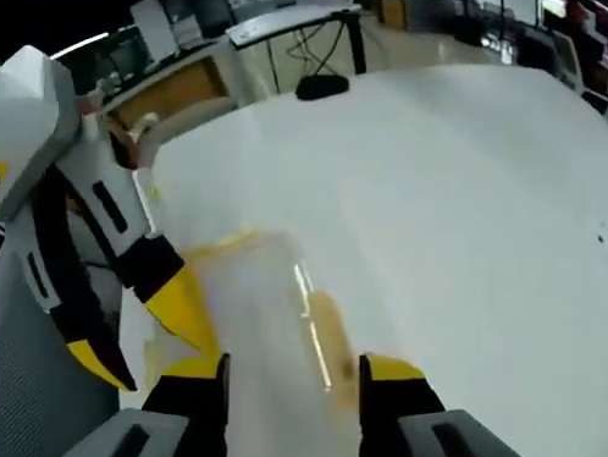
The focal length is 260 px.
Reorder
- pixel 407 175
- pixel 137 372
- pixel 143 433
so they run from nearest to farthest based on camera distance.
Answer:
1. pixel 143 433
2. pixel 137 372
3. pixel 407 175

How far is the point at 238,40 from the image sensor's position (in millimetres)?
390

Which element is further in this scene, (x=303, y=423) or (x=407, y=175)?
(x=407, y=175)

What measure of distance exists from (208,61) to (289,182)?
1.705 meters

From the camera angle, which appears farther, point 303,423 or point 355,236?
point 355,236

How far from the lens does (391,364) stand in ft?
0.303

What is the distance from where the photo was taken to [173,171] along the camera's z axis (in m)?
0.385

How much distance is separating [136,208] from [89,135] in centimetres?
4.1

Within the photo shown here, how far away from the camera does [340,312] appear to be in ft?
0.637

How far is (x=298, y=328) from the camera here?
0.635 ft

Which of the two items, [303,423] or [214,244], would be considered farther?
[214,244]

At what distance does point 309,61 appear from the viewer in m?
0.818

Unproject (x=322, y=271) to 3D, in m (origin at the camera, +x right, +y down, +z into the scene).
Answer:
(0.016, 0.037, 0.218)

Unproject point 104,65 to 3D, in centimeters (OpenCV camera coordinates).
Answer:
(-305.7, -265.4, 252.8)

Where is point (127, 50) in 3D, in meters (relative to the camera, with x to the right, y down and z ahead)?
(-2.775, -2.965, 2.707)

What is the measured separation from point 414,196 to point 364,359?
0.624 ft

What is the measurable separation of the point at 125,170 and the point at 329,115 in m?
0.343

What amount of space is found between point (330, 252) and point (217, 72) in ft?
6.219

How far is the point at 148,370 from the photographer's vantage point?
19.0 cm

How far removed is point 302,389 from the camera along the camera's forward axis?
16.3 centimetres

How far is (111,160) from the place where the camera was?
0.278 feet

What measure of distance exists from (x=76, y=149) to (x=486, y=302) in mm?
280

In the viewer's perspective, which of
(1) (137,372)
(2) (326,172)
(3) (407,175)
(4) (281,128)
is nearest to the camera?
(1) (137,372)
